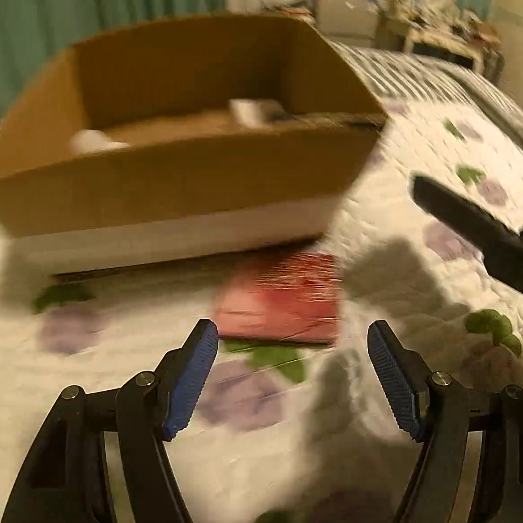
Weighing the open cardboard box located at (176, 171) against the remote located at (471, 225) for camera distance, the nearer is the open cardboard box.
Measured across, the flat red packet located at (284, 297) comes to 6.4 centimetres.
